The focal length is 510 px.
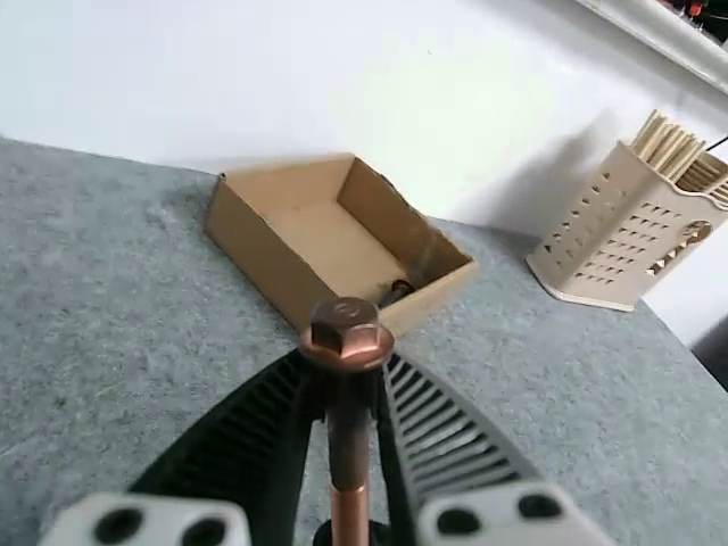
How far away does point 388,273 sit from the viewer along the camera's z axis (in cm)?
45.1

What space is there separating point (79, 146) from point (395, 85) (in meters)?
0.258

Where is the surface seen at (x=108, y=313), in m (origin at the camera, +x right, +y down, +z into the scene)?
(-0.147, 0.024, 0.295)

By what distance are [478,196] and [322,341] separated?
0.490m

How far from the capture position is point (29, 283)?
0.940ft

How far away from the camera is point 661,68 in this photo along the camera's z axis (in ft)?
1.739

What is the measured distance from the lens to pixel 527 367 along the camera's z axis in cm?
43.9

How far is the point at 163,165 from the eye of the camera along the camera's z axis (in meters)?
0.425

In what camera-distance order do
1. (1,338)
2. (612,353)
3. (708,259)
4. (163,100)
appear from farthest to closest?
(708,259)
(612,353)
(163,100)
(1,338)

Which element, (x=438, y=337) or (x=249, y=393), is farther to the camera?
(x=438, y=337)

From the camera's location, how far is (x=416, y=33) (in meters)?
0.421

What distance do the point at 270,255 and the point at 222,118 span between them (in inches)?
5.55

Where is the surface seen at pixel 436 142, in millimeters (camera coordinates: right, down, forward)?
(70, -127, 504)

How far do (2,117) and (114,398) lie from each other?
0.773 ft

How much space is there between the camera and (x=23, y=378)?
24.6 cm

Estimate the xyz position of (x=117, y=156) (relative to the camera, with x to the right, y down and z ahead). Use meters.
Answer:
(-0.195, -0.091, 0.407)

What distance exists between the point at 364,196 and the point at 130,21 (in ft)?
0.752

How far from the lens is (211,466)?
0.089 m

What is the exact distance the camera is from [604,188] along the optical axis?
49.9 centimetres

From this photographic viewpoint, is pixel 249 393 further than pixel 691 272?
No

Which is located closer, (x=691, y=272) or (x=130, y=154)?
(x=130, y=154)

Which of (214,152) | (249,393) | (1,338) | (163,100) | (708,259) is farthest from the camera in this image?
(708,259)

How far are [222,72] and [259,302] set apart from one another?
0.179 meters
